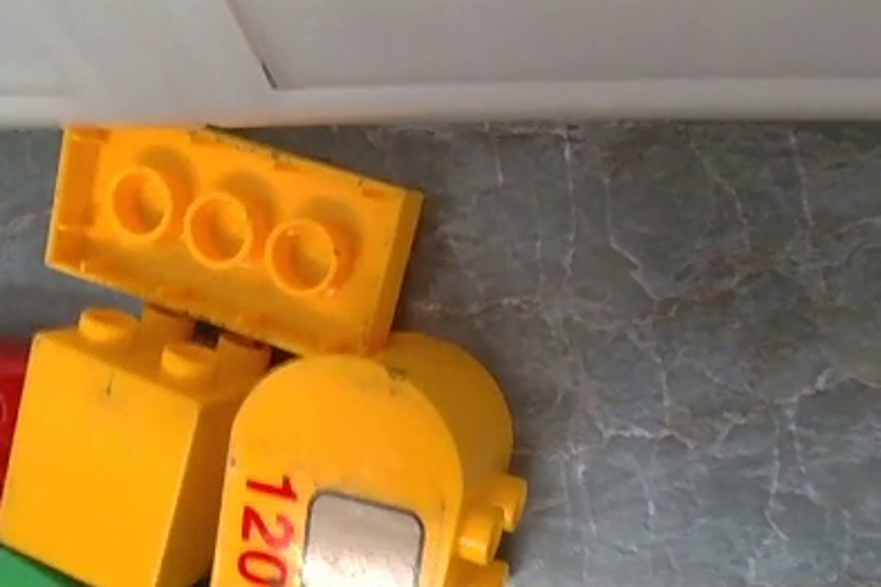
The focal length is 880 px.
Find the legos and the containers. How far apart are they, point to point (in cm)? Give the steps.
Legos: at (142, 458), depth ~ 14.0 cm
Containers: at (610, 10), depth ~ 10.1 cm
Difference in the image plane ~ 9.0 cm
Depth difference = 14.0 - 10.1 = 3.9 cm
Total distance = sqrt(difference in the image plane**2 + depth difference**2) = sqrt(9.0**2 + 3.9**2) = 9.8 cm
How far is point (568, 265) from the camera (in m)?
0.150
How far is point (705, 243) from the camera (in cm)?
14.4
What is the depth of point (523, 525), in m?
0.161
